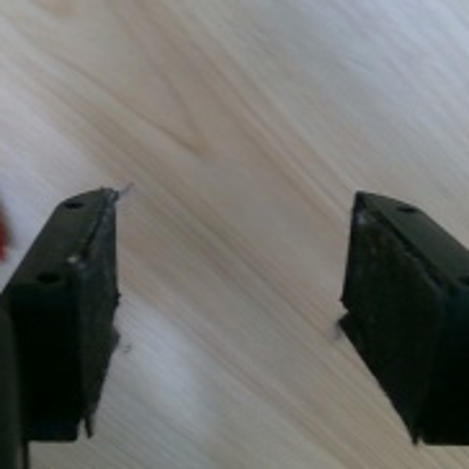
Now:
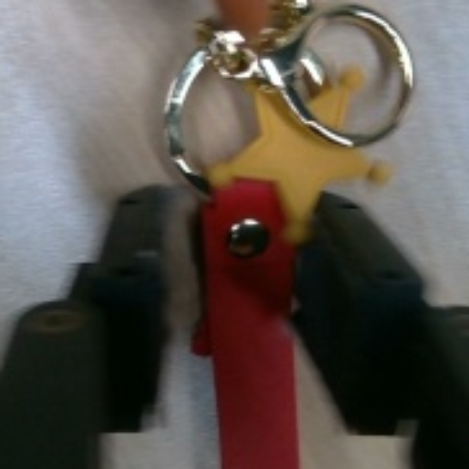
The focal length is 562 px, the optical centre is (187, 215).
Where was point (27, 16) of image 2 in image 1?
out of view
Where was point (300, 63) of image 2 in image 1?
out of view
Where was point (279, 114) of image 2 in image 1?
out of view
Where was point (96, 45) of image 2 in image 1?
out of view
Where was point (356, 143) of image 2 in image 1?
out of view
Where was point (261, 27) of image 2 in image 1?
out of view
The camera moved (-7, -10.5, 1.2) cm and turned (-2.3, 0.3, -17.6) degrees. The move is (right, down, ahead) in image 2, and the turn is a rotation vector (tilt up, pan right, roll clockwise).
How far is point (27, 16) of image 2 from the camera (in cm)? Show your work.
Same point in image 1: out of view, so can't triangulate
Depth ≈ 9.6 cm
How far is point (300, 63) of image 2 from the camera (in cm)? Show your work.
Same point in image 1: out of view, so can't triangulate
Depth ≈ 8.2 cm
